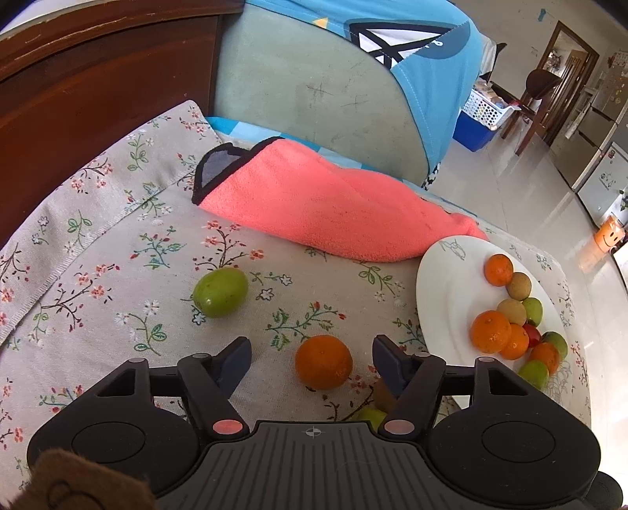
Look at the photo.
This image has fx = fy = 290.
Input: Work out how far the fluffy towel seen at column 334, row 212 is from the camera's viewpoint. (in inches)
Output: 9.2 inches
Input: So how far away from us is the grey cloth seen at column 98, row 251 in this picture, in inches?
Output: 7.3 inches
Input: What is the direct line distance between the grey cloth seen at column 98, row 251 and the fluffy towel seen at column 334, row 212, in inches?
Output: 7.7 inches
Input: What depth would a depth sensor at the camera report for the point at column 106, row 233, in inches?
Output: 7.8 inches
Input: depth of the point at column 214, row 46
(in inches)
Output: 11.1 inches
